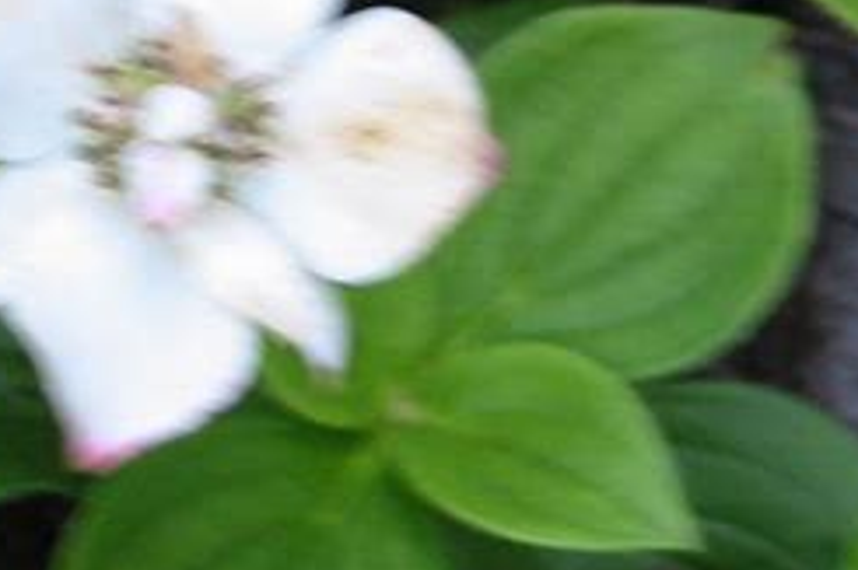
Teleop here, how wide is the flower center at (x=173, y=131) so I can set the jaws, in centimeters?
1.0 centimeters
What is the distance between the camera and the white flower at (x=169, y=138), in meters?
0.220 meters
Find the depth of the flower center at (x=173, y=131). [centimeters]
22.0 centimeters
